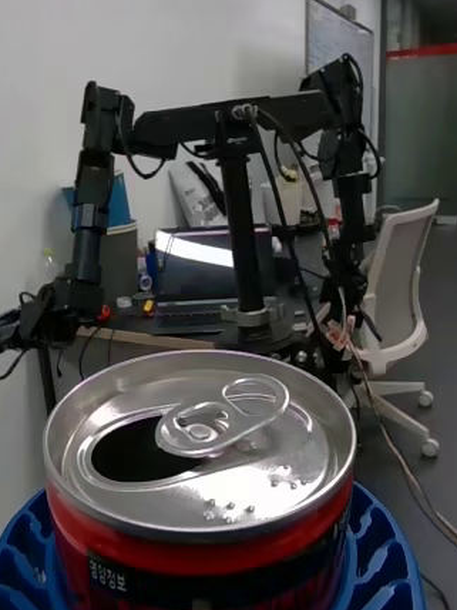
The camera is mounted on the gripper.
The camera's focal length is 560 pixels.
The range from the camera to pixel 69,9 is 5.5 ft.
Pixel 14,509 is farther from the camera than pixel 242,147 by 3.4 ft.
In camera coordinates, pixel 332,89 has a depth of 2.2 ft.
In this photo, of pixel 53,329 and pixel 405,79, the more distant one is pixel 405,79.
Pixel 14,509 and pixel 69,9 sit about 5.1 ft from each other.
Pixel 332,89 and pixel 405,79 are 20.5 ft apart.
From where the picture was taken, pixel 33,251 is about 5.4 ft away.
The straight-line distance between pixel 33,251 and pixel 53,329 is 3.6 ft.
